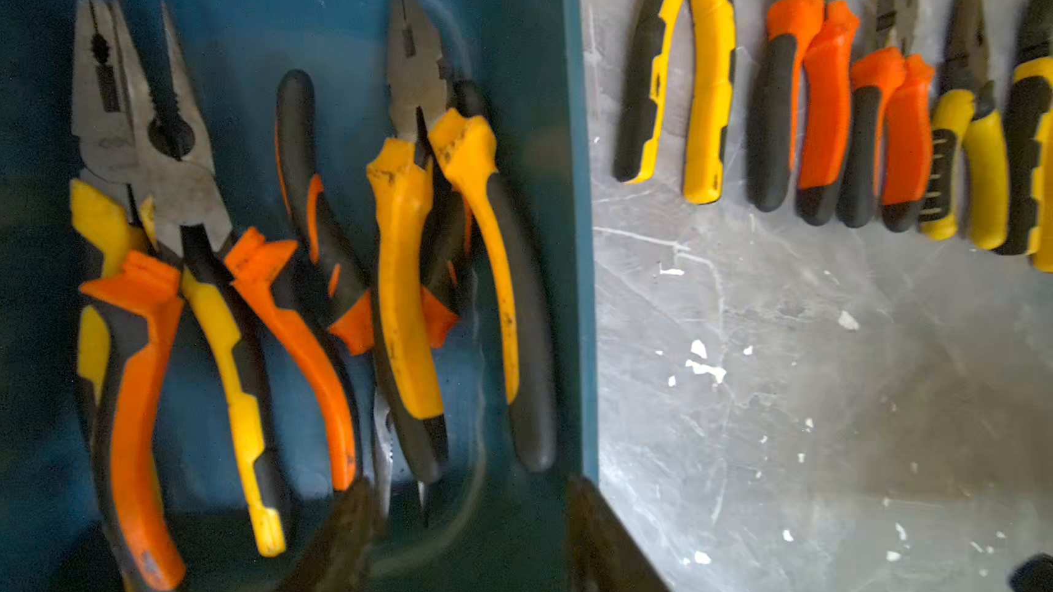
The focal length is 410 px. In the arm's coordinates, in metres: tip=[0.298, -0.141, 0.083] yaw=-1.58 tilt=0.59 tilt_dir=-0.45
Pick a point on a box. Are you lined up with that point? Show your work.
Box: at (578, 229)
Spot straight below the gripper: (435, 443)
Gap right in the picture ≈ 0.035 m
Gap up in the picture ≈ 0.061 m
Picture right, in the arm's axes = (cos(yaw), sin(yaw)) = (cos(-1.58), sin(-1.58)) = (-0.009, -1.000)
Picture up, in the arm's axes = (-sin(yaw), cos(yaw)) = (1.000, -0.009)
Move = gap right * picture right + gap up * picture up = 0.035 * (-0.009, -1.000) + 0.061 * (1.000, -0.009) = (0.061, -0.036) m
Goal = tip + move = (0.298, -0.141) + (0.061, -0.036) = (0.359, -0.177) m
Length of the move = sqrt(0.061^2 + (-0.036)^2) = 0.071 m
Lined up (within 0.02 m)? 0.071 >= 0.02, so no
